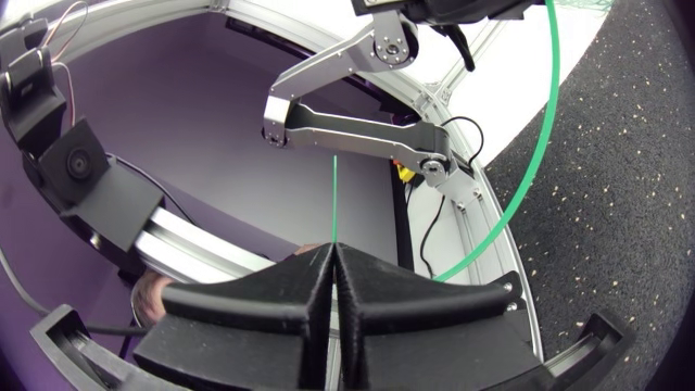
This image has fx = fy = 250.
**The spot at pixel (386,268) and the spot at pixel (522,65): which one is nearer to the camera? Return JSON.**
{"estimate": "spot at pixel (386,268)"}

**Identify whichever of the spot at pixel (215,165) and the spot at pixel (212,40) lies farther from the camera. Return JSON.**
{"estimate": "spot at pixel (212,40)"}

**Kindly provide the distance between the spot at pixel (210,191) and the spot at pixel (212,40). Use m. Return JSON.**
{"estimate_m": 2.21}

**In this image, which is closer: the spot at pixel (209,16) or the spot at pixel (237,238)? Return JSON.**
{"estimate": "spot at pixel (237,238)"}

**Measure how far the spot at pixel (522,65) and the spot at pixel (386,268) are from each other. Use m. Return JSON.**
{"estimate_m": 0.59}

**How far is the spot at pixel (210,191) from where the picture was taken, in m? Return JSON.**
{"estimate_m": 1.34}

